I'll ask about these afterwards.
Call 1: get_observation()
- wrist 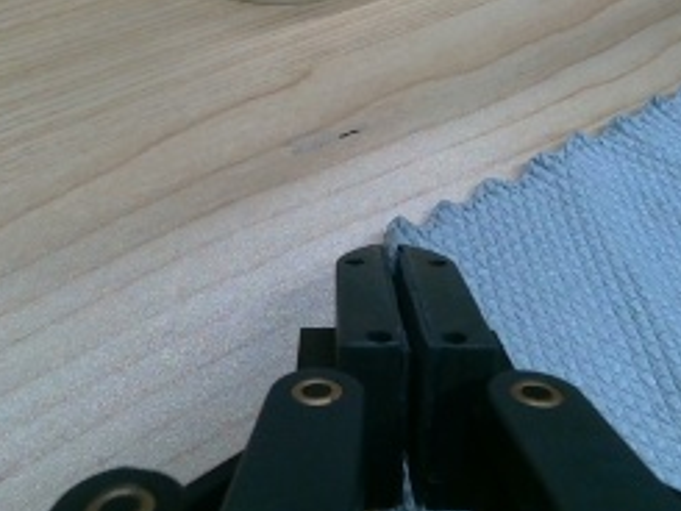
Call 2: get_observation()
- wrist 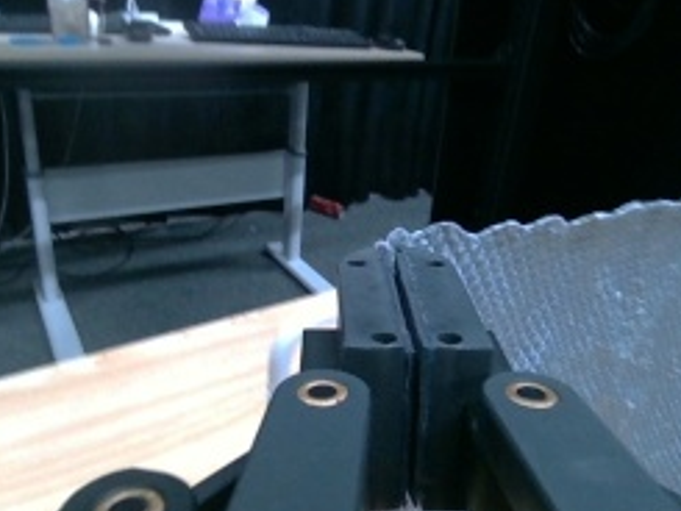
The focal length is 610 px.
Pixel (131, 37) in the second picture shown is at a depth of 1225 millimetres.
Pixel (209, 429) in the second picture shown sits 421 millimetres from the camera.
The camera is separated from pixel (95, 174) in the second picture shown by 1589 millimetres.
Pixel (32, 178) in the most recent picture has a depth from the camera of 1462 millimetres.
